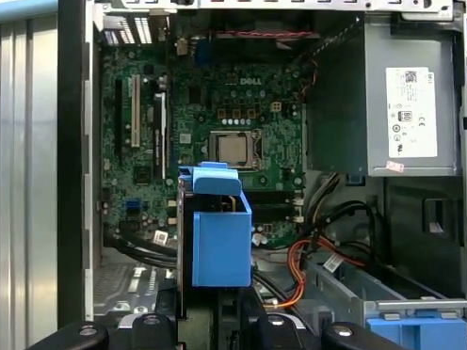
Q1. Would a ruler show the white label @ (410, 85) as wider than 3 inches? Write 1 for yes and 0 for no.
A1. 0

